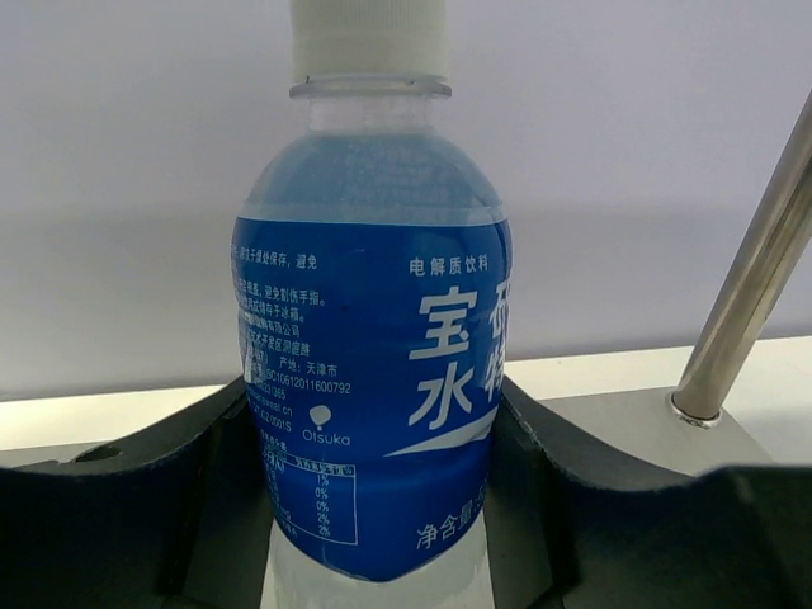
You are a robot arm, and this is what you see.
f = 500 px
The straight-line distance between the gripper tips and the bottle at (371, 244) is 7.4 cm.
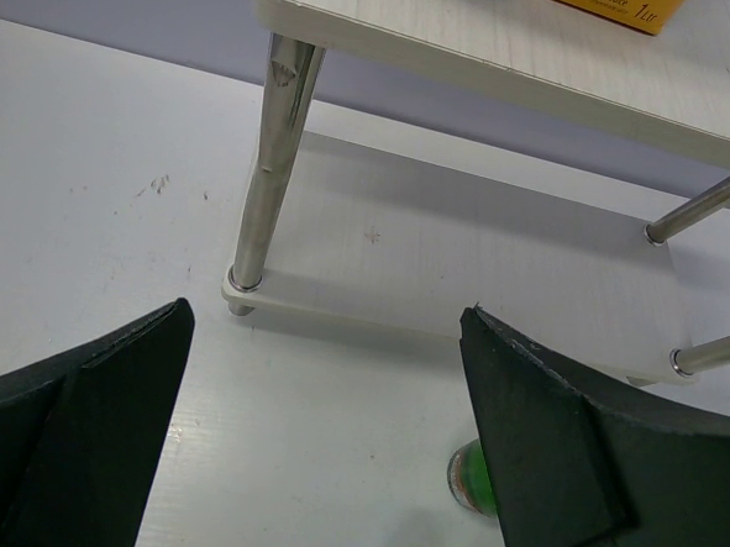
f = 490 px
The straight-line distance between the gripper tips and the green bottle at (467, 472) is 33.4 cm.
